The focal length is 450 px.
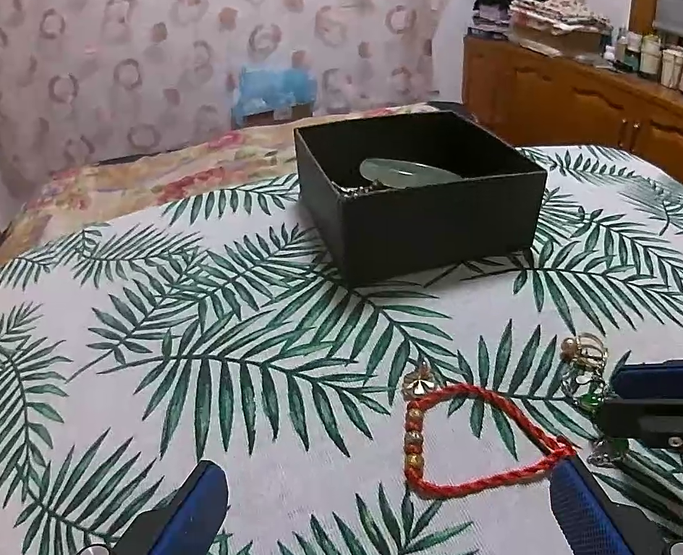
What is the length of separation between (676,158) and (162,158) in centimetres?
159.0

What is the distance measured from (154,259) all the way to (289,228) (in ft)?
0.323

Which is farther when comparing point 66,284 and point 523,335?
point 66,284

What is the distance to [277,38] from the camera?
184.4 centimetres

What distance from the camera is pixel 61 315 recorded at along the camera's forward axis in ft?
0.840

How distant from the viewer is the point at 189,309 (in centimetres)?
24.8

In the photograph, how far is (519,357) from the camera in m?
0.201

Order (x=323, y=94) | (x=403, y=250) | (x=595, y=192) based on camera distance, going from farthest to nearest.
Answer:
(x=323, y=94), (x=595, y=192), (x=403, y=250)

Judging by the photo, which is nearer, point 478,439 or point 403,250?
point 478,439

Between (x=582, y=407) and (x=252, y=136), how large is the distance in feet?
4.406

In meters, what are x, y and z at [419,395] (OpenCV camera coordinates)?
(0.033, 0.050, 0.185)

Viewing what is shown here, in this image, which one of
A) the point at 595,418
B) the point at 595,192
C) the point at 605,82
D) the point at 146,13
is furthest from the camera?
the point at 146,13

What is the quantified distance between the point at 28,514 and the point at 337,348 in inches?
6.87

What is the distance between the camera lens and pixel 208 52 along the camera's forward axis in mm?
1781

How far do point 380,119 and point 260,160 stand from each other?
36.98 inches

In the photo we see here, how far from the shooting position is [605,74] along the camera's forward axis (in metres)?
1.252

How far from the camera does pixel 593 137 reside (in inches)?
54.35

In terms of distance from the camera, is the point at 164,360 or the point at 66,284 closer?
the point at 164,360

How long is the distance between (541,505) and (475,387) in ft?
0.200

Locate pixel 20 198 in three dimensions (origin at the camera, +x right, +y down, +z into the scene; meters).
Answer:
(-1.621, -0.460, 1.799)

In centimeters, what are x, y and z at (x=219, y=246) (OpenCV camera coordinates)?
(-8.4, -2.3, 29.8)

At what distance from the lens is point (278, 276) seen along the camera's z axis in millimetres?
265

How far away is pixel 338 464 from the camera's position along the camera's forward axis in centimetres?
16.4
